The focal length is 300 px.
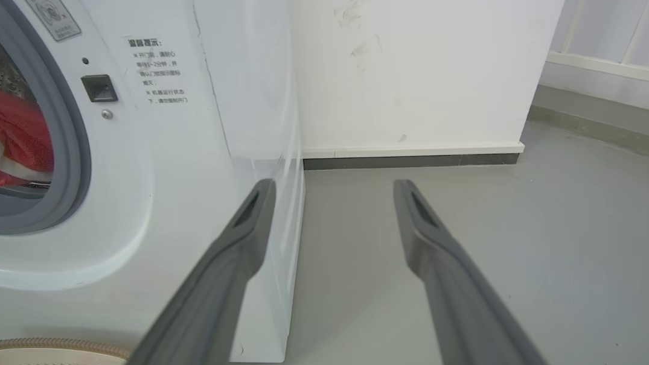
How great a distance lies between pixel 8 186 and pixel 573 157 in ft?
4.595

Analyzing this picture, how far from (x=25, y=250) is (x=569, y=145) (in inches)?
56.98

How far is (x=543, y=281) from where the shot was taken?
24.18 inches

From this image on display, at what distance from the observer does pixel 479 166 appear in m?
0.968

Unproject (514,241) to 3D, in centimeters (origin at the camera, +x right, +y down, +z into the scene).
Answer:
(45.7, 14.2, 70.9)

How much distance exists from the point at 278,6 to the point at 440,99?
55.1cm

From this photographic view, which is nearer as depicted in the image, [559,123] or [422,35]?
[422,35]

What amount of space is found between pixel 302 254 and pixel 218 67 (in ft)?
1.823

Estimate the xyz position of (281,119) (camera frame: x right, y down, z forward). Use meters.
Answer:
(-0.074, -0.109, 0.508)

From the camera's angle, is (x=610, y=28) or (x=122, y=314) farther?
(x=610, y=28)

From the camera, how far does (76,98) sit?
25.0cm

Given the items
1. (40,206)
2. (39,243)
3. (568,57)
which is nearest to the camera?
(40,206)

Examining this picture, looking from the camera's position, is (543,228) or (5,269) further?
(543,228)

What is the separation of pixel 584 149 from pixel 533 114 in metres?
0.268

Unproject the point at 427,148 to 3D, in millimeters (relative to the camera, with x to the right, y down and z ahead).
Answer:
(326, -109, 938)

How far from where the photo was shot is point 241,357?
486 mm

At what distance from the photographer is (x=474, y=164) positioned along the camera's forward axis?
3.192 ft

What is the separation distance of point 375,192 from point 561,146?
28.95 inches

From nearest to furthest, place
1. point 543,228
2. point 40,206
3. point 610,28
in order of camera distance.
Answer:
point 40,206 → point 543,228 → point 610,28

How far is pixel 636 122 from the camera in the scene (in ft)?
3.396

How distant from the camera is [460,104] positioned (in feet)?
2.825

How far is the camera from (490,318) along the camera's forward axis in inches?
2.52

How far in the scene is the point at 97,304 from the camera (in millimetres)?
402
